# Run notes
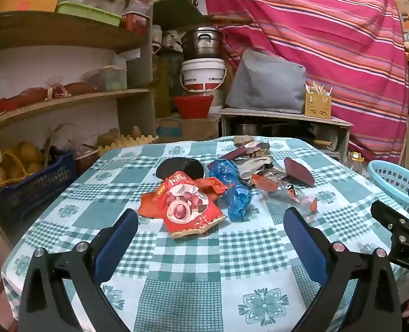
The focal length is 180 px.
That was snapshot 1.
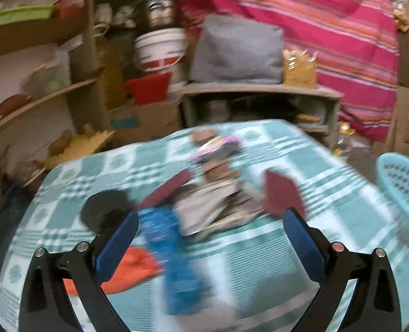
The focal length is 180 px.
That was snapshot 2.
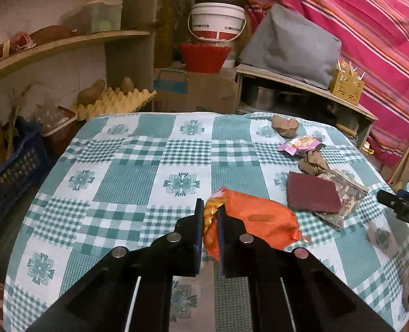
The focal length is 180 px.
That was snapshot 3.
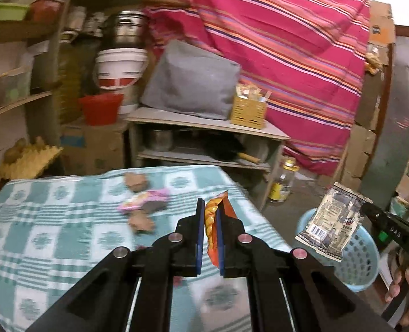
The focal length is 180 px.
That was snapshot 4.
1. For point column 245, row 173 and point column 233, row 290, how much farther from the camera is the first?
0.988 meters
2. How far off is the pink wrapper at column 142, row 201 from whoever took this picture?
0.322 meters
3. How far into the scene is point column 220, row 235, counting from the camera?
0.082 meters
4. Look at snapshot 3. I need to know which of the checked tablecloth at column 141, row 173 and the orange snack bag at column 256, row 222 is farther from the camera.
The checked tablecloth
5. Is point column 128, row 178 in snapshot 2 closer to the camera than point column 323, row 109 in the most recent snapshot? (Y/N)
Y
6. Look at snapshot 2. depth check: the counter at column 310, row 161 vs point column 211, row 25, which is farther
Point column 211, row 25
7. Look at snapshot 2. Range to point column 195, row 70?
0.869 meters
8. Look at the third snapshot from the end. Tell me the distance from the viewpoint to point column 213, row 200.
0.204 meters
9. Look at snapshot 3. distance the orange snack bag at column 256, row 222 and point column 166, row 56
0.886 meters
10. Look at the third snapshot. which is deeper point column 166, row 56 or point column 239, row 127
Point column 166, row 56
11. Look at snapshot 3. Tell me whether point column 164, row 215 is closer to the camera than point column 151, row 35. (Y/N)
Y
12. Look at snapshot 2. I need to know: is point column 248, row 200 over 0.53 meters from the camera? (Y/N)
N
